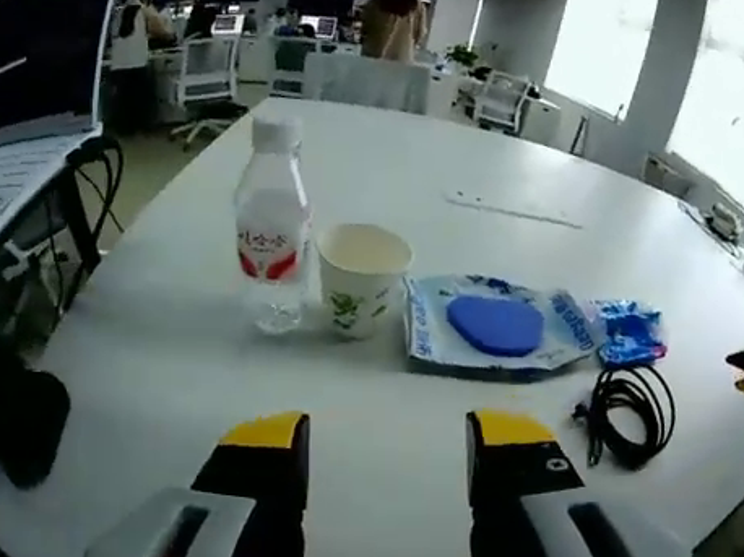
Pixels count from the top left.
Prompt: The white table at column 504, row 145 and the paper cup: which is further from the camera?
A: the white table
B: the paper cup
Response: A

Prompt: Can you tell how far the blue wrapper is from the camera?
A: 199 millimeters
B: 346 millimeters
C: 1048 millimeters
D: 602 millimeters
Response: B

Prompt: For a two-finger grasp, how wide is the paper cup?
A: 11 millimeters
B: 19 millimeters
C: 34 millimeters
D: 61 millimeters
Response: D

